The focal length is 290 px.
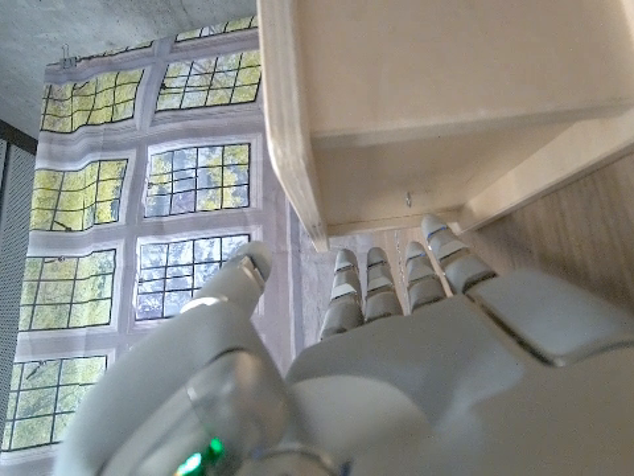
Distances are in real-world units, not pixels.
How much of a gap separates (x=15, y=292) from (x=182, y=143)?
3.813 feet

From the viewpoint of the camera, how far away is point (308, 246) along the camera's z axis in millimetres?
715

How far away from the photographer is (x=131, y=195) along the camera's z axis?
805 mm

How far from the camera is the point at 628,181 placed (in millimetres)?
89

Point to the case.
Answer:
(478, 106)

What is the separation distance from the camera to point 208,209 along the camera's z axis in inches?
29.84

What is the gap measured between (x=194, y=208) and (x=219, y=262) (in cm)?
15.0

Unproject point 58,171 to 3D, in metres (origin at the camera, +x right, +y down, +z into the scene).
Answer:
(-0.715, -0.169, 0.886)

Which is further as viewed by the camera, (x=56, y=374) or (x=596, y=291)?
(x=56, y=374)

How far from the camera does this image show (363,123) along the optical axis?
6.5 cm

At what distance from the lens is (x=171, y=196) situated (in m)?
0.78

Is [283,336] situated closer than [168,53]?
Yes

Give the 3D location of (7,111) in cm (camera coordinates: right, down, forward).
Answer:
(-134.9, -50.6, 141.9)

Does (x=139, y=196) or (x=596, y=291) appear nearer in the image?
(x=596, y=291)

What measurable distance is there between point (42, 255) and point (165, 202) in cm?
33.6

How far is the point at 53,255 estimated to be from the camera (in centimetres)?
80.9

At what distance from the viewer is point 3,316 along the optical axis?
1.33 meters

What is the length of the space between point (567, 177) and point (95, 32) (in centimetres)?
145.9
